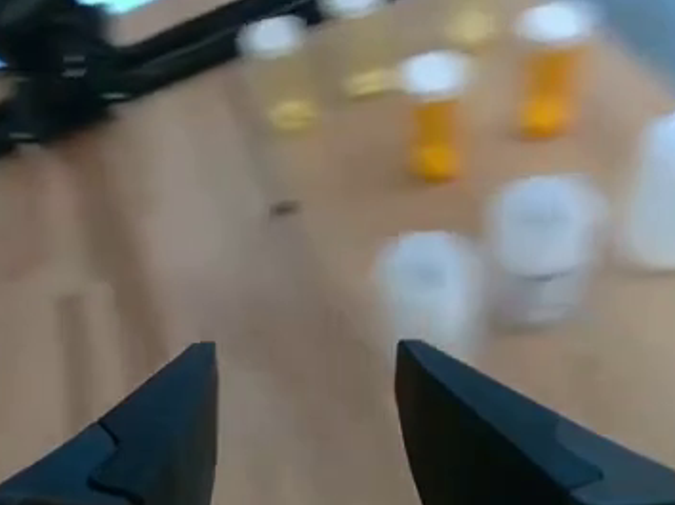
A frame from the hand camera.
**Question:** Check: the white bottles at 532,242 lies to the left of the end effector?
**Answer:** No

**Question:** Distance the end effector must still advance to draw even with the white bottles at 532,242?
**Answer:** Depth-wise, along the approach, the white bottles at 532,242 lies in front of the fingers by 0.104 m.

